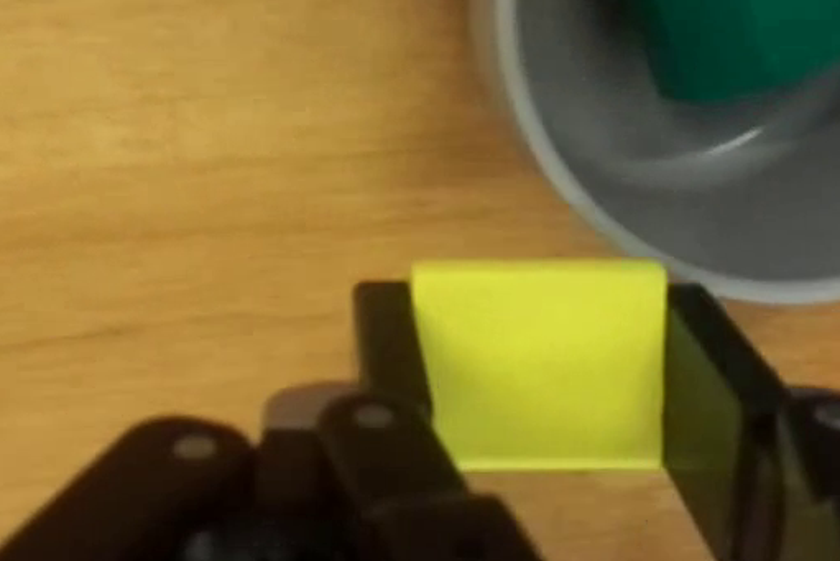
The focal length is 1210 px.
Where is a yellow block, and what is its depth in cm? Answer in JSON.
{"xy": [536, 329], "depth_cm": 15.9}
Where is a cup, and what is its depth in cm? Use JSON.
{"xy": [806, 190], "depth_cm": 20.3}
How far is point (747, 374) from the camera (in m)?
0.14
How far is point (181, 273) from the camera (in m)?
0.23
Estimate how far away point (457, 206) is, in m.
0.23
